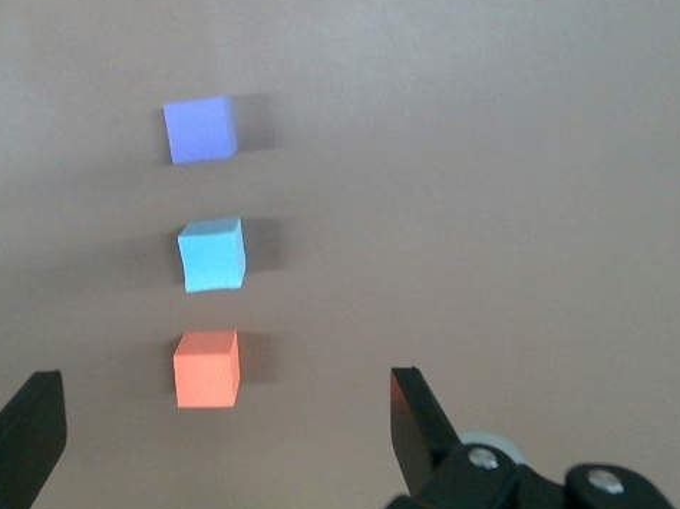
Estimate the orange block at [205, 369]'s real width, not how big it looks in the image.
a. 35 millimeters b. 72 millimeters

b

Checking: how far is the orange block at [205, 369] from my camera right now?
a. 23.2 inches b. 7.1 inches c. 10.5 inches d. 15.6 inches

a

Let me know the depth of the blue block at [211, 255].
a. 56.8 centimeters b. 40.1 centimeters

a

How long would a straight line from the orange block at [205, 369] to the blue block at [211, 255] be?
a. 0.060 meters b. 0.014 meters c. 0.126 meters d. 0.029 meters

c

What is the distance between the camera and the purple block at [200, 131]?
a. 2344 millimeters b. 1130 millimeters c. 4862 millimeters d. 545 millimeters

d

